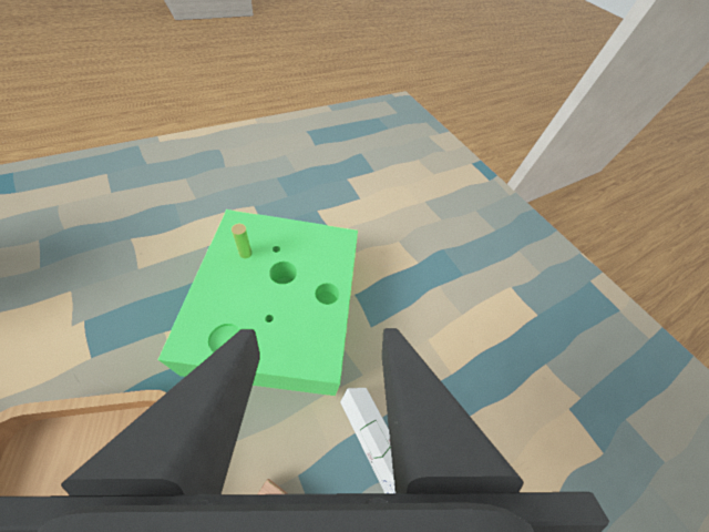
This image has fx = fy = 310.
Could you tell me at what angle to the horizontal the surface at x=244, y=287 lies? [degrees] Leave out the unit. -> 0
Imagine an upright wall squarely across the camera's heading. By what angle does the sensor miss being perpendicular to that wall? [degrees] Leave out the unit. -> 34
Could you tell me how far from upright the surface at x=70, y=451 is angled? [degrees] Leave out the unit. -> 90
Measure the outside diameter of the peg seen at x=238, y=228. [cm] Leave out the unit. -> 1
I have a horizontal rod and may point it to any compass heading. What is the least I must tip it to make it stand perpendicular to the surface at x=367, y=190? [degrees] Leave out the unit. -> 90
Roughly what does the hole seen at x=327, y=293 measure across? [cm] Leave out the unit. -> 2
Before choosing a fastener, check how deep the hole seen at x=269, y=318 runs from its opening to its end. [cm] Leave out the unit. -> 1
